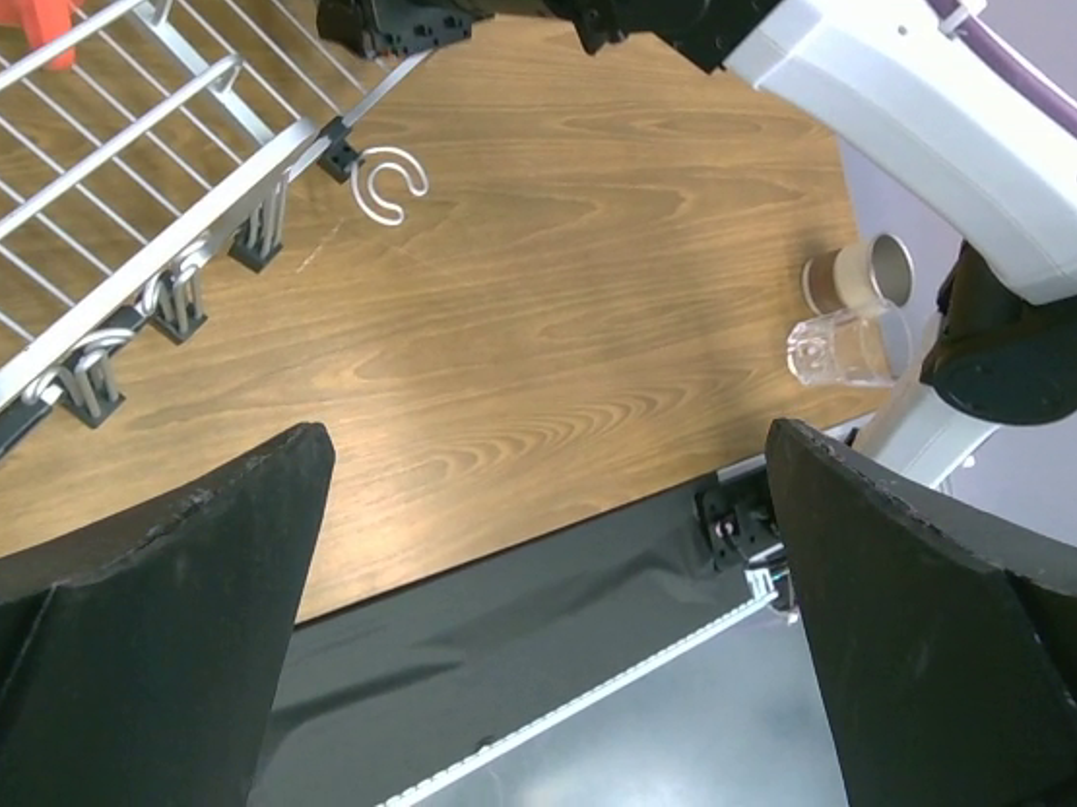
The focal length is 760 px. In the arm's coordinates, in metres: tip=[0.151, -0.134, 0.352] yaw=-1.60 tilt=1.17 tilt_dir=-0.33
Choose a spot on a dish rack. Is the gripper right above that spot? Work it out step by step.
Dish rack: at (51, 272)
Spot straight below the gripper: (209, 477)
Gap right in the picture ≈ -0.087 m
Gap up in the picture ≈ 0.107 m
Picture right, in the arm's axes = (cos(yaw), sin(yaw)) = (cos(-1.60), sin(-1.60)) = (-0.029, -1.000)
Picture up, in the arm's axes = (-sin(yaw), cos(yaw)) = (1.000, -0.029)
Move = gap right · picture right + gap up · picture up = -0.087 · (-0.029, -1.000) + 0.107 · (1.000, -0.029) = (0.110, 0.084) m
New position = tip + move = (0.151, -0.134) + (0.110, 0.084) = (0.261, -0.050) m
Length of the move = √(0.110² + 0.084²) = 0.138 m
Lined up (within 0.02 m)? 0.138 ≥ 0.02, so no
